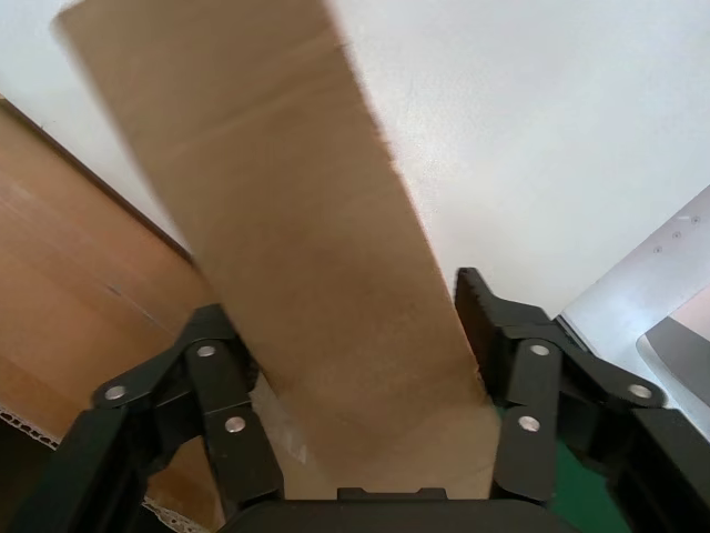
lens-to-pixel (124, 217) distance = 32 cm
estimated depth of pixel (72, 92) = 30 cm
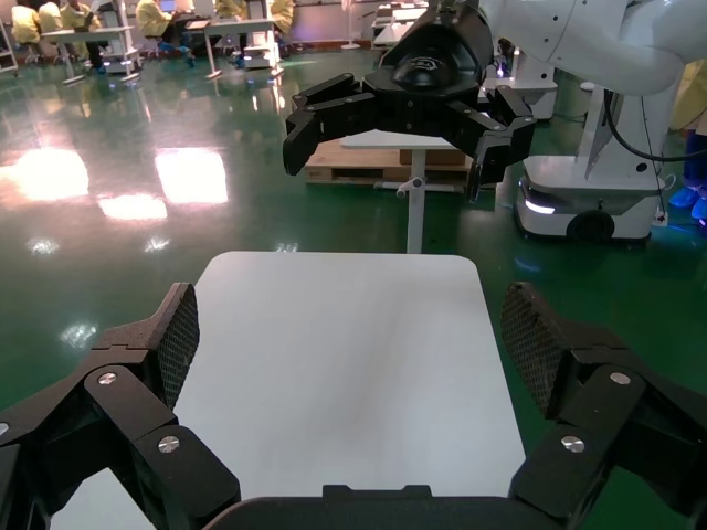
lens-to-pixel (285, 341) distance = 70 cm
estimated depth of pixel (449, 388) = 66 cm
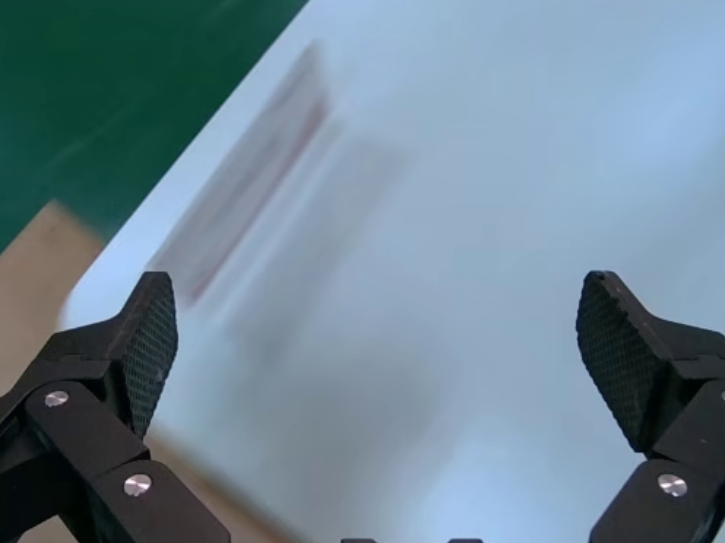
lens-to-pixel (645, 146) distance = 46 cm
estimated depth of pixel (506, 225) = 44 cm
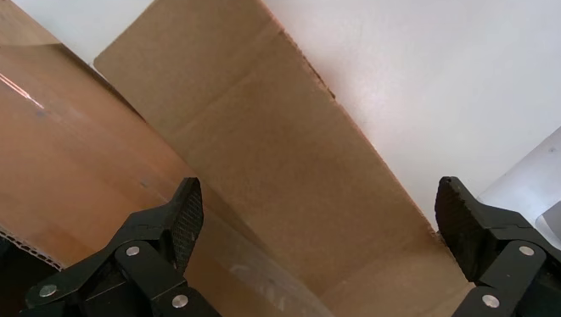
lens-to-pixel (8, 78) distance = 24 cm
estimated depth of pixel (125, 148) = 28 cm
